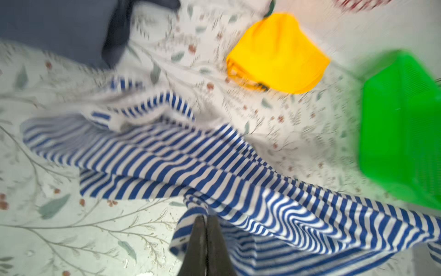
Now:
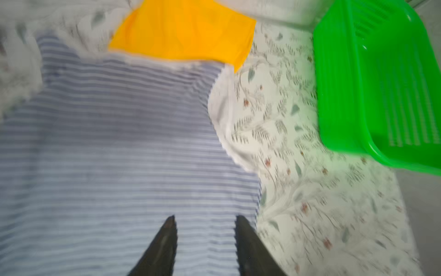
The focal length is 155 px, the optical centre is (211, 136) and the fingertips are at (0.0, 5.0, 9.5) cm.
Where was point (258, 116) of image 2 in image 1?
[319, 128]
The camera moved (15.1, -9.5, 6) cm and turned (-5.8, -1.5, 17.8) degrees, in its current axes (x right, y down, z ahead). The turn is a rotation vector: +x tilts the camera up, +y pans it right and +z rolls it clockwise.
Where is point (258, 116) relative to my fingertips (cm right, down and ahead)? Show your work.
Match in image 1: (319, 128)
Lens distortion: small
Without the rotation = (319, 128) rotated by (5.8, 1.5, -17.8) degrees = (317, 77)
Shift in x = 317 - 258 = 59 px
Pixels from centre = 317 - 211 = 106 px
Depth = (focal length × move right - pixels from centre × move ahead) / shift = (155 × 15.1 - 106 × 6) / 59 = (2340.5 - 636) / 59 = 1704.5 / 59 = 28.9 cm
Right of the camera ≈ 8.9 cm
Down from the camera ≈ -3.6 cm
Offset = (right, down, depth) - fingertips = (8.9, -3.6, 28.9) - (0.0, 5.0, 9.5) = (8.9, -8.6, 19.4) cm
Between the fingers? no
